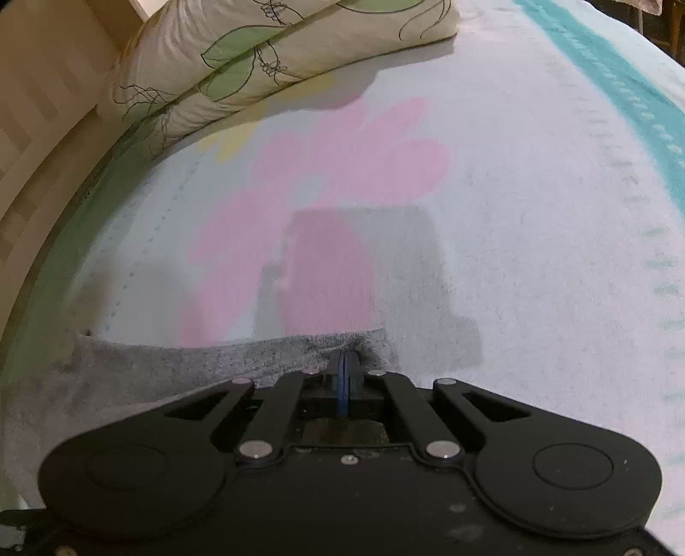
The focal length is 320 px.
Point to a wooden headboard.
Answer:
[38, 149]

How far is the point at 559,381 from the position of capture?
0.12 m

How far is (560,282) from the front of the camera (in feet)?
0.48

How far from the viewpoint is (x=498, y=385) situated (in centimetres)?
13.3

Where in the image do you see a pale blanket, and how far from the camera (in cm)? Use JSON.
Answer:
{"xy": [513, 214], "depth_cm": 17.7}

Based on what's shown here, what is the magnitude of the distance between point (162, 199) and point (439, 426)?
0.45m

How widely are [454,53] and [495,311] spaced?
0.36m

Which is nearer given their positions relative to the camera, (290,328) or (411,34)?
(290,328)

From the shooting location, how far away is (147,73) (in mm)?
357

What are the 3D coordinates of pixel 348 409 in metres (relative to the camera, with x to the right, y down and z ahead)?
(-0.001, 0.038, 0.092)

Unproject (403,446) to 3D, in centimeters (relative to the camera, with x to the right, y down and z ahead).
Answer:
(1.1, 3.4, 6.0)

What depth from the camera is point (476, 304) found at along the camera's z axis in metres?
0.16

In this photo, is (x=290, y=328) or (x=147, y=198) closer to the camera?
(x=290, y=328)

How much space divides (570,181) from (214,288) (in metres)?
0.27

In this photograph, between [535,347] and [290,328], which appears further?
[290,328]

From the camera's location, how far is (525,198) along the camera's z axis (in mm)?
179

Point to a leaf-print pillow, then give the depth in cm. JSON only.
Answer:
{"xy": [278, 56], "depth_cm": 34.8}

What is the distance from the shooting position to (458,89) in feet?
0.88

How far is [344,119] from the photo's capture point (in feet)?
0.99

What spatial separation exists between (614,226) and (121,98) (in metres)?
0.69
